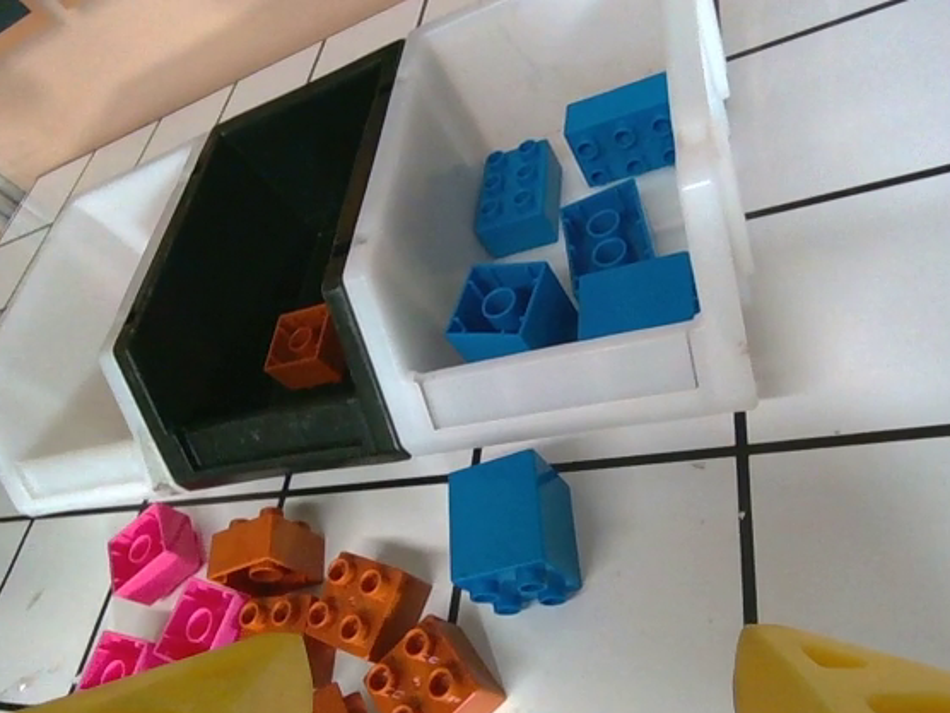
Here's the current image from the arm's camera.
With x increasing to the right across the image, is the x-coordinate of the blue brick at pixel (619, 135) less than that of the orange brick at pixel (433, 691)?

no

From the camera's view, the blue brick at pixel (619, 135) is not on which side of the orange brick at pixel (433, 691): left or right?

left

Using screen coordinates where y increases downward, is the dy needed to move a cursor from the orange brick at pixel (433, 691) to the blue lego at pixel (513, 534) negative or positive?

negative

